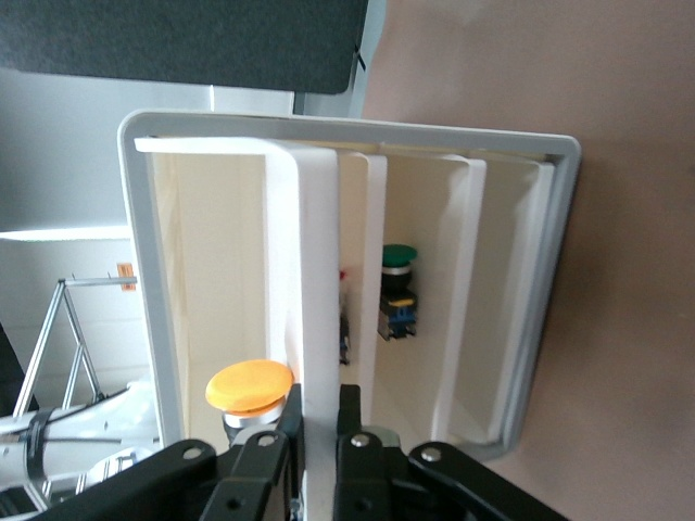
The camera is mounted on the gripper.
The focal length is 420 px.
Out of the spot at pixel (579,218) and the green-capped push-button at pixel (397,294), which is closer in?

spot at pixel (579,218)

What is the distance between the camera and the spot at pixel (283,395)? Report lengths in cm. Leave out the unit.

16.7

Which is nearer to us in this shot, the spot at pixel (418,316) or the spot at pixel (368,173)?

spot at pixel (368,173)

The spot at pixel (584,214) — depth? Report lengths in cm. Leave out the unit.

30.1

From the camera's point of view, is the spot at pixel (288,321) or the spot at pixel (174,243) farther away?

spot at pixel (174,243)

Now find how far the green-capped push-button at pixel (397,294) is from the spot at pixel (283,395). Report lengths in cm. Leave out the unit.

20.6

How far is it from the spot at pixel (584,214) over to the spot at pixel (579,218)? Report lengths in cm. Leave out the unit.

0.5

